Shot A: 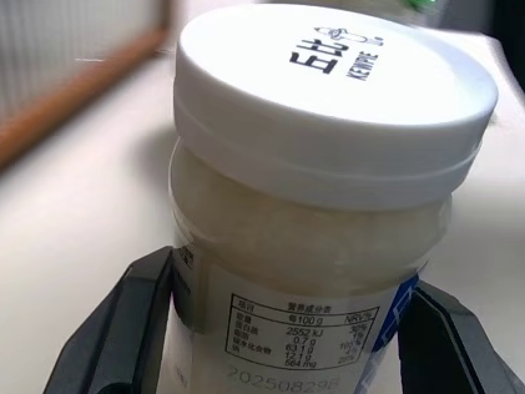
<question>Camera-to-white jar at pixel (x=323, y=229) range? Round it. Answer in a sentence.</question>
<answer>The z-distance from the camera to the white jar at pixel (x=323, y=229) is 0.08 metres.</answer>
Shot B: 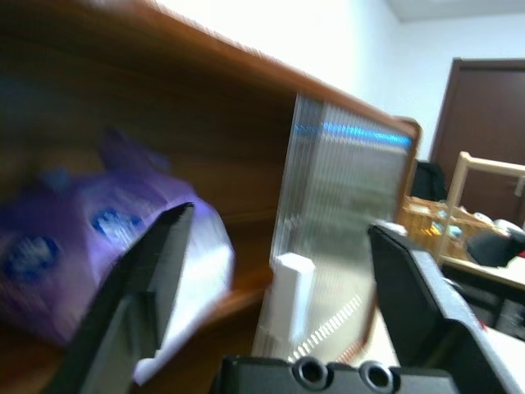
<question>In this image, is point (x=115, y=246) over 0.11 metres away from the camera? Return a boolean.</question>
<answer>True</answer>
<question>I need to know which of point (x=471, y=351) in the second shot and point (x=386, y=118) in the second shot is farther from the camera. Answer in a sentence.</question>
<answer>Of the pair point (x=471, y=351) in the second shot and point (x=386, y=118) in the second shot, the one farther out is point (x=386, y=118) in the second shot.</answer>
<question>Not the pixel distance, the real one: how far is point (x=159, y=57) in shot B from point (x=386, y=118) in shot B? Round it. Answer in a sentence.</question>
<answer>The 3D distance between point (x=159, y=57) in shot B and point (x=386, y=118) in shot B comes to 0.20 metres.</answer>
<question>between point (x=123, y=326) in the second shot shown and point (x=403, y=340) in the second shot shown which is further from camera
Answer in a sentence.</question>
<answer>As for point (x=123, y=326) in the second shot shown and point (x=403, y=340) in the second shot shown, the farther away is point (x=403, y=340) in the second shot shown.</answer>
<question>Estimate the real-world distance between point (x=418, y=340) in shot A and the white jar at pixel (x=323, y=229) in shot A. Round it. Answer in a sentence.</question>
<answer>The distance from point (x=418, y=340) in shot A to the white jar at pixel (x=323, y=229) in shot A is 0.04 metres.</answer>
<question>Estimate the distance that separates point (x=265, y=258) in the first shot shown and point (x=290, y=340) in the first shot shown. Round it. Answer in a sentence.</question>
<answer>The 3D distance between point (x=265, y=258) in the first shot shown and point (x=290, y=340) in the first shot shown comes to 0.02 metres.</answer>
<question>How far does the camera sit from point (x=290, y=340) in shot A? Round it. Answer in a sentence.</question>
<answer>Relative to the camera, point (x=290, y=340) in shot A sits at a depth of 0.09 metres.</answer>
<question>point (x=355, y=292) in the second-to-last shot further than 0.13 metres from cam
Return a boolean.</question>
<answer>False</answer>
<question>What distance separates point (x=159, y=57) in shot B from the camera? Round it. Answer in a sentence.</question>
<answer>Point (x=159, y=57) in shot B is at a depth of 0.20 metres.</answer>
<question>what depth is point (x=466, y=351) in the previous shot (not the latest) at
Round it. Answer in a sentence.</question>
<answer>Looking through the camera, point (x=466, y=351) in the previous shot (not the latest) is about 0.08 metres away.</answer>
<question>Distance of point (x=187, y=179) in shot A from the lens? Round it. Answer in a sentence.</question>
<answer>Looking through the camera, point (x=187, y=179) in shot A is about 0.08 metres away.</answer>
